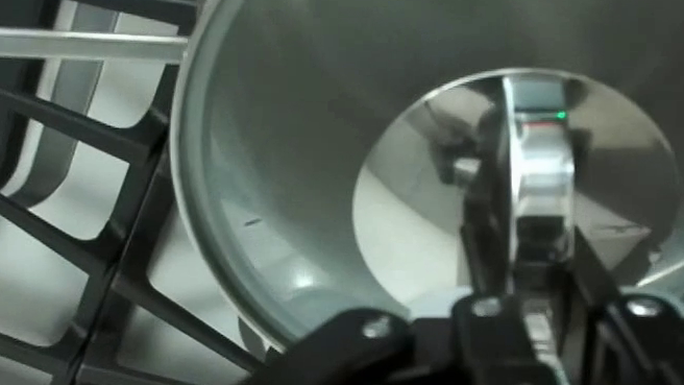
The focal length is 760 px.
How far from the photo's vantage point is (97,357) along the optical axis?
1.432 ft

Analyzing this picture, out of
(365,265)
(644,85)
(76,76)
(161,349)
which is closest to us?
(644,85)

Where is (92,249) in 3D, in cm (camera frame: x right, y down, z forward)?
(-12.3, 2.8, 38.3)

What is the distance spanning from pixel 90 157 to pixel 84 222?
4.5 centimetres

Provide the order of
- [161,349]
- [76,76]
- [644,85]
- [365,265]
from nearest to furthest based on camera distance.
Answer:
1. [644,85]
2. [365,265]
3. [76,76]
4. [161,349]

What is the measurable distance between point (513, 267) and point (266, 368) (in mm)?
64

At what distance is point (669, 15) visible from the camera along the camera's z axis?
0.166m

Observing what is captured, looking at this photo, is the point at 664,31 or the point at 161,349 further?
the point at 161,349

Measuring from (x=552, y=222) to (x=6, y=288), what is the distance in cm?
42.0

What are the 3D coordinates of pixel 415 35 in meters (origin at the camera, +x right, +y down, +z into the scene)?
(0.017, -0.035, 0.172)

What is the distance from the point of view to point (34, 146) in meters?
0.421

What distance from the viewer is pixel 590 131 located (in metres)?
0.177

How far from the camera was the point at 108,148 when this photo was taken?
0.345 meters

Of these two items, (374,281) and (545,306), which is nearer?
(545,306)

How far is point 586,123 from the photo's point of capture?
0.176 m

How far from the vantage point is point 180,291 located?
1.477 feet

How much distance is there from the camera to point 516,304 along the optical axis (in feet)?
0.423

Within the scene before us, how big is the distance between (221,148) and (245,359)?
0.806 ft

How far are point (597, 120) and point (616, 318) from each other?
0.219 ft

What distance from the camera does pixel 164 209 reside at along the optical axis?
0.387 m

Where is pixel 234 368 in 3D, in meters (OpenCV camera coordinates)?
(-0.067, 0.109, 0.477)

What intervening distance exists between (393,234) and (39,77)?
0.271 meters

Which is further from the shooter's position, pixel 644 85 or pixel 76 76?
pixel 76 76
